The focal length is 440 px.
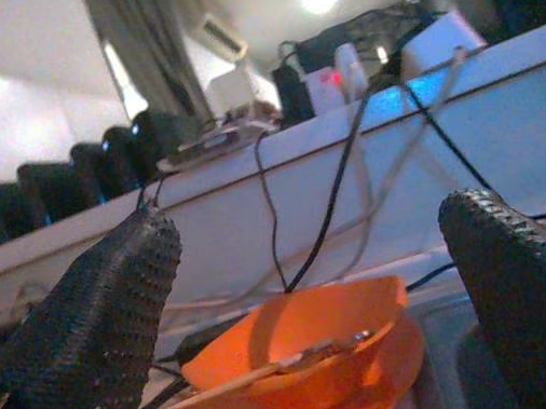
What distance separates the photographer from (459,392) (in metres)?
0.298

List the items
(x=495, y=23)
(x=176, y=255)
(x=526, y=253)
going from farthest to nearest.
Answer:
(x=495, y=23) > (x=176, y=255) > (x=526, y=253)

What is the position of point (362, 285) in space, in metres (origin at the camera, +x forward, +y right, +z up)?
(0.403, 0.082, -0.074)

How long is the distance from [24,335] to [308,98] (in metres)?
0.516

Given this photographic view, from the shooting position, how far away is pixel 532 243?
0.072 m

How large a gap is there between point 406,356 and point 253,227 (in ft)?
0.801

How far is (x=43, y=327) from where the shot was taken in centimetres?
6.2

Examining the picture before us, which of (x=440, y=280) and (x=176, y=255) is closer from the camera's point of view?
(x=176, y=255)

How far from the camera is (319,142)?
48.3cm

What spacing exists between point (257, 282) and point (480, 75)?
33.5cm

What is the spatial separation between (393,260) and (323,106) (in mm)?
205

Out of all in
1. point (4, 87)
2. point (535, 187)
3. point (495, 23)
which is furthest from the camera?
point (4, 87)

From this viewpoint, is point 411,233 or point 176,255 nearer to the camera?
point 176,255

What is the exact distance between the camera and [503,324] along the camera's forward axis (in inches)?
3.10

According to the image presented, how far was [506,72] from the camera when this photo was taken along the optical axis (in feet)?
1.412

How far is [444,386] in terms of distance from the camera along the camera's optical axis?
12.03 inches

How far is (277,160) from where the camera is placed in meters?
0.498

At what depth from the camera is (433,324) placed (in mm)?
399

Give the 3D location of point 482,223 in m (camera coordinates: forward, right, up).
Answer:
(0.085, 0.041, -0.004)

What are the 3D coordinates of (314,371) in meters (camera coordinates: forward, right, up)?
(0.284, 0.027, -0.108)

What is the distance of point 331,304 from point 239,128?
8.21 inches

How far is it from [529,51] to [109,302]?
18.88 inches

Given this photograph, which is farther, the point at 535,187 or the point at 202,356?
the point at 535,187
